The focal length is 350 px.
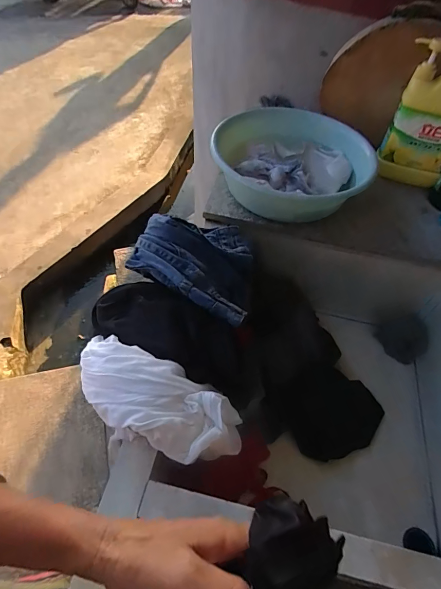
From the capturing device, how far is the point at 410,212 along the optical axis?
687 millimetres

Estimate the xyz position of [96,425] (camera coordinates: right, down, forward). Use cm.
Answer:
(-41.0, 43.4, 115.7)

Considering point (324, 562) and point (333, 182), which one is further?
point (333, 182)

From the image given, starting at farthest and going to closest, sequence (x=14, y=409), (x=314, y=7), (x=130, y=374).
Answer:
(x=14, y=409) → (x=314, y=7) → (x=130, y=374)

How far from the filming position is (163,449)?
1.316 ft

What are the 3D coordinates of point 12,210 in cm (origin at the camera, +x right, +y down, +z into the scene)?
(-107.4, -43.1, 180.0)

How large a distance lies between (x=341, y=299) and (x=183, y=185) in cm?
162.0

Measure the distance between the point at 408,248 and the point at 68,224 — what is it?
158.7 cm

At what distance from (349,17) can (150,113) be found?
2.185 meters

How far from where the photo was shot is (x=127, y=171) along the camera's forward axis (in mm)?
2127

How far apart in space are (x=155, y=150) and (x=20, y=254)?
1.019 meters

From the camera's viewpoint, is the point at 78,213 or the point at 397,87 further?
the point at 78,213

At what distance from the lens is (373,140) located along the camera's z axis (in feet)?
2.472

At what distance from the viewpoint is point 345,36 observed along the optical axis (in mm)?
729

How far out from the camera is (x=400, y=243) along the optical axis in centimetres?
61.8

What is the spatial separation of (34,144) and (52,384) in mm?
1861

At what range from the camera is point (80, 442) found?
1.126 m

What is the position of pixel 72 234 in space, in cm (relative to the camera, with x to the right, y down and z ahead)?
(-71.6, -29.3, 169.3)

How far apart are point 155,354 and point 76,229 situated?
146.2 centimetres

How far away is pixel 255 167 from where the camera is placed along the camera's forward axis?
65.6 cm

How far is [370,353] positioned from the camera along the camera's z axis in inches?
29.35

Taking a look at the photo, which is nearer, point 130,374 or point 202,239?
point 130,374

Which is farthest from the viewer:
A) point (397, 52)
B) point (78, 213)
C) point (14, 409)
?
point (78, 213)
